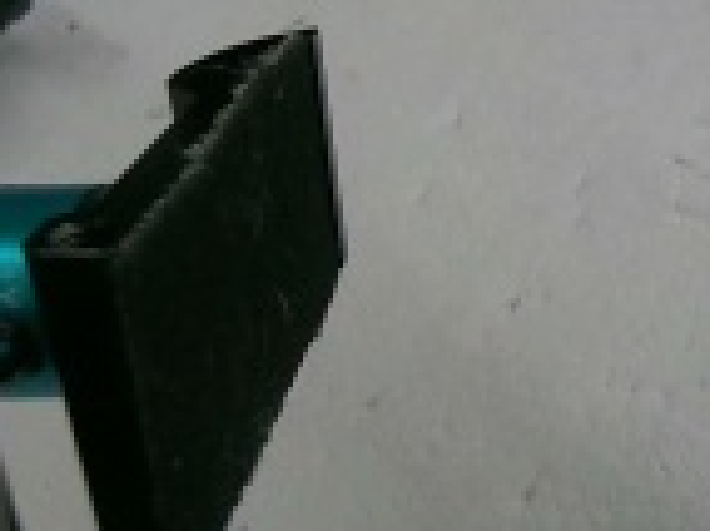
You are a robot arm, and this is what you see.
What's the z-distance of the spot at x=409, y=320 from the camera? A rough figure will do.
~18 cm.
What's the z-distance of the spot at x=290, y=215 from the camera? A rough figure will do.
~10 cm.
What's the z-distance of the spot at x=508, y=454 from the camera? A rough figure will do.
~17 cm.
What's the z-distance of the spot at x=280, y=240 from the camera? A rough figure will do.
~10 cm.
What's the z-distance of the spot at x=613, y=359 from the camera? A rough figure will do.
~17 cm.
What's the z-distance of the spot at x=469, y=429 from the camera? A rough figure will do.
~17 cm.
